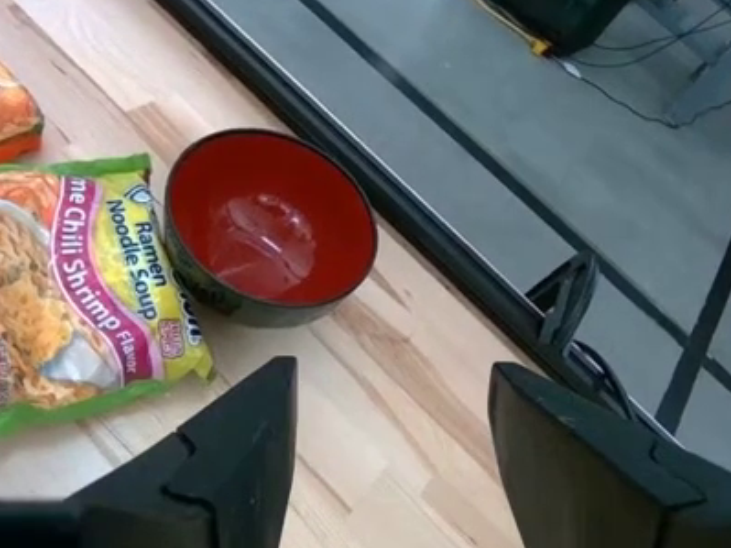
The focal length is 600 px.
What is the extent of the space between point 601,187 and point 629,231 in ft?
0.665

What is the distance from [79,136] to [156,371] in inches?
6.98

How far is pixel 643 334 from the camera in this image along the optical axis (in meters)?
1.921

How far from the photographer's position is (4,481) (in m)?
0.255

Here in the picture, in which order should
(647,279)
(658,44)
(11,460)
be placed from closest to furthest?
(11,460)
(647,279)
(658,44)

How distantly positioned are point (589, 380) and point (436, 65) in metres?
2.066

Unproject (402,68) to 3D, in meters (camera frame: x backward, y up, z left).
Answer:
(-2.178, 0.743, -0.130)

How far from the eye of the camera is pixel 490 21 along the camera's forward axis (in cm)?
264.4

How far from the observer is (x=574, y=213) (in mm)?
2128

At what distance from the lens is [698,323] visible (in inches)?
81.86

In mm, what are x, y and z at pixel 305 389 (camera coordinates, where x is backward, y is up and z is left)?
(-342, -67, 35)

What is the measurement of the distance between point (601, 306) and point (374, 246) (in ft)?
5.732

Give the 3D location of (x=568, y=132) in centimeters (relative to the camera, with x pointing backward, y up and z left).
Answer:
(-240.3, 55.8, -80.3)

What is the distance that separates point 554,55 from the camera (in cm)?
270.1

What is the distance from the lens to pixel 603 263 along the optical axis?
6.687ft

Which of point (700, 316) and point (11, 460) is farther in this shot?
point (700, 316)

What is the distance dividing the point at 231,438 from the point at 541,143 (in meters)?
2.358

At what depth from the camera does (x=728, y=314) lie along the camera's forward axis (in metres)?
2.186

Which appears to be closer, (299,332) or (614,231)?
(299,332)

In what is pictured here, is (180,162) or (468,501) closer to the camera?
(180,162)

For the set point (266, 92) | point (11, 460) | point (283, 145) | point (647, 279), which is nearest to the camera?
point (11, 460)

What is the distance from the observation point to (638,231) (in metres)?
2.227

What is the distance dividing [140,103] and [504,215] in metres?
1.674
